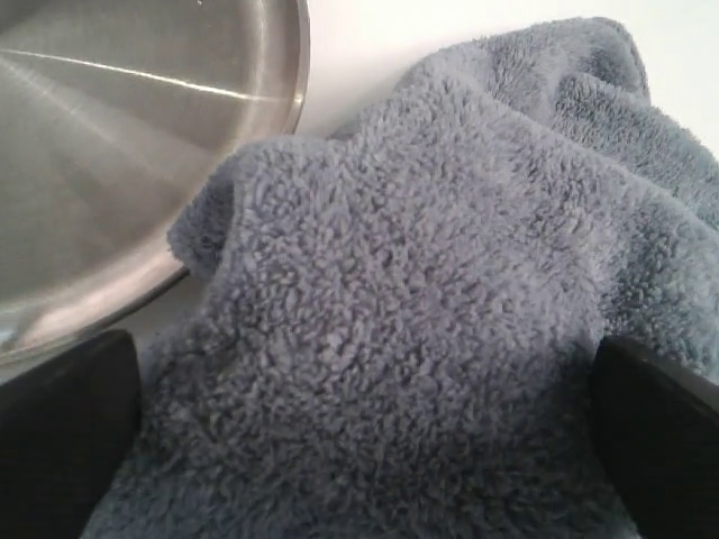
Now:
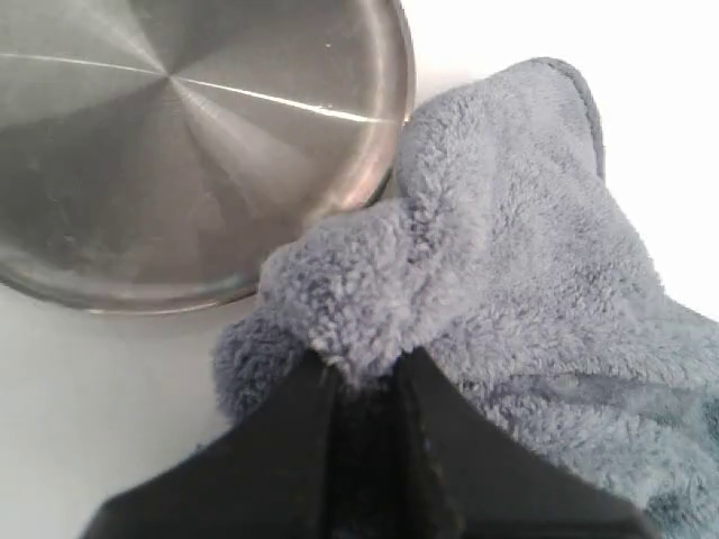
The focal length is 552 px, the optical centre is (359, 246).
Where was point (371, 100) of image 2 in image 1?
[252, 73]
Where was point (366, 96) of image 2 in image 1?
[246, 68]
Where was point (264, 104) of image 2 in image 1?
[114, 78]
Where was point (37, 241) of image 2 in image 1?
out of view
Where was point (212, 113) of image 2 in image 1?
[43, 90]
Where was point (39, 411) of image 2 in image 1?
out of view
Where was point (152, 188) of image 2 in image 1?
out of view
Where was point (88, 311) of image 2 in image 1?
out of view
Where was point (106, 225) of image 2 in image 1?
out of view
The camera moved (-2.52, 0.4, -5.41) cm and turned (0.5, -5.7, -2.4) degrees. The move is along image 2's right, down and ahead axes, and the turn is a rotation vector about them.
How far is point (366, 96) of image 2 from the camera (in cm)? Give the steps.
In image 1: (246, 68)
Lens distortion: small
With the camera's turn undone = (246, 68) rotated by (-0.5, 5.7, 2.4) degrees = (310, 72)
Parallax in x = 310 - 366 = -56 px
Pixels from centre = 310 - 359 = -49 px
Depth = (focal length * move right - pixels from centre * move ahead) / parallax = (552 * (-2.52) - (-49) * (-5.41)) / (-56) = (-1391.04 - 265.09) / (-56) = -1656.13 / (-56) = 29.6 cm
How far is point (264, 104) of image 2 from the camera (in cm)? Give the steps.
In image 1: (114, 78)
Lens distortion: small
With the camera's turn undone = (114, 78) rotated by (-0.5, 5.7, 2.4) degrees = (184, 81)
Parallax in x = 184 - 264 = -80 px
Pixels from centre = 184 - 359 = -175 px
Depth = (focal length * move right - pixels from centre * move ahead) / parallax = (552 * (-2.52) - (-175) * (-5.41)) / (-80) = (-1391.04 - 946.75) / (-80) = -2337.79 / (-80) = 29.2 cm
